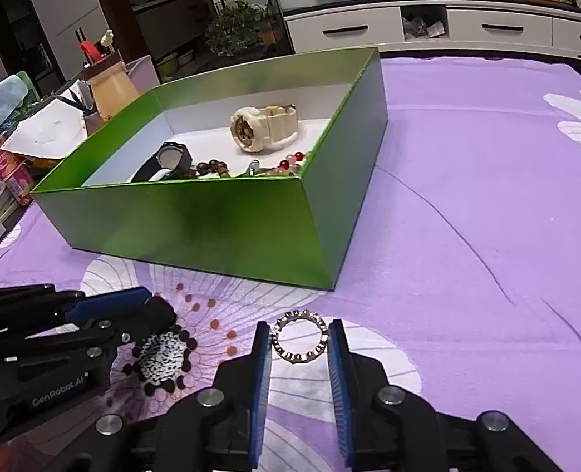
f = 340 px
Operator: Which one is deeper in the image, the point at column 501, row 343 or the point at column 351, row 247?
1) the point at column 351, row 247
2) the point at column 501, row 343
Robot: 1) the point at column 351, row 247
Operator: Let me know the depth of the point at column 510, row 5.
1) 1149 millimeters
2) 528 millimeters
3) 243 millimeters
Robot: 1) 1149 millimeters
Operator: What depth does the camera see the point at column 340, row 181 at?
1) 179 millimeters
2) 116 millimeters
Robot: 1) 179 millimeters
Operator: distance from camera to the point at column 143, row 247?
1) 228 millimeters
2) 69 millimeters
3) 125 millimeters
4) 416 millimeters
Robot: 1) 228 millimeters
